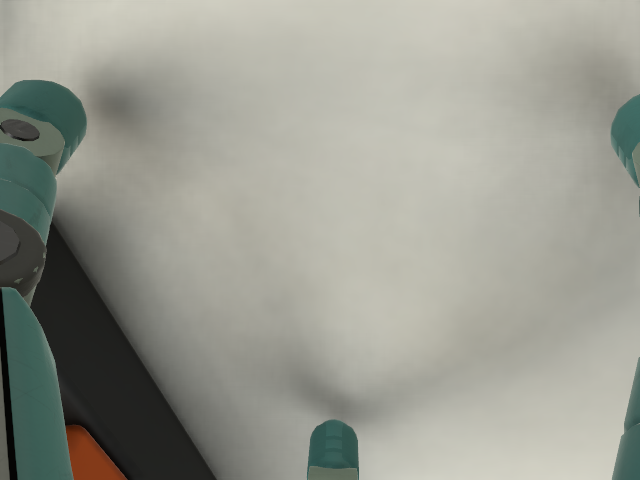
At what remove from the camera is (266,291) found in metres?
0.162

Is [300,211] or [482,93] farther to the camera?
[300,211]

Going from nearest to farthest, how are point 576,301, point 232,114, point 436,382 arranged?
1. point 232,114
2. point 576,301
3. point 436,382

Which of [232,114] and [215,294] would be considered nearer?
[232,114]

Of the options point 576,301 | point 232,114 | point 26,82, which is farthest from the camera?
point 576,301

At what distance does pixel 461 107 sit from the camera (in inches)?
4.95

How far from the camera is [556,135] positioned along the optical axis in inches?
5.06

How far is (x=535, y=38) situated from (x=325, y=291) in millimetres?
96

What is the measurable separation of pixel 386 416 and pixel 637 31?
0.156 m

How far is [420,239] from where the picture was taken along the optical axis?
5.84 inches

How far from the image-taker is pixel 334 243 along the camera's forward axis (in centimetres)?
15.1

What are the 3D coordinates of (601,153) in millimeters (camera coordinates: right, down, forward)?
(78, -24, 131)

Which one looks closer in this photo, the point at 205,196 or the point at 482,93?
the point at 482,93

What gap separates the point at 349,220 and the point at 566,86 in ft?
0.226

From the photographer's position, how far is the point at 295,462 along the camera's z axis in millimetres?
214

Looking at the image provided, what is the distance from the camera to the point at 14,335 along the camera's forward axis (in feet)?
0.200

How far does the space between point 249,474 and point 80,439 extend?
3.92 inches

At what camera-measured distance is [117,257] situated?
0.518ft

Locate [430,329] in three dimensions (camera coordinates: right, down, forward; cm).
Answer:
(4.0, 3.2, 16.8)

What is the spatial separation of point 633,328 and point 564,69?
98 millimetres

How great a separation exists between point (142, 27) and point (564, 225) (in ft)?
0.433

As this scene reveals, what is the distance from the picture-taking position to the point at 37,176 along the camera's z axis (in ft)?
0.285

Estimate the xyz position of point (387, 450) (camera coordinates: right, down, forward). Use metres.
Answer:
(0.030, 0.093, 0.206)
